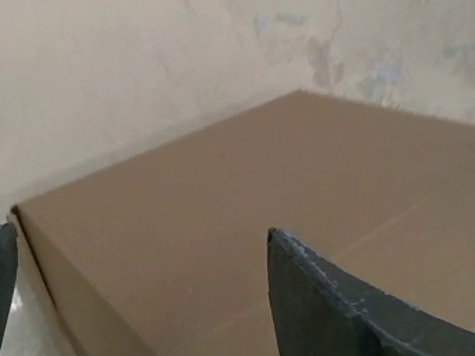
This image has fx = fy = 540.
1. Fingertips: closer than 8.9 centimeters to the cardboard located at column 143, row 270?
no
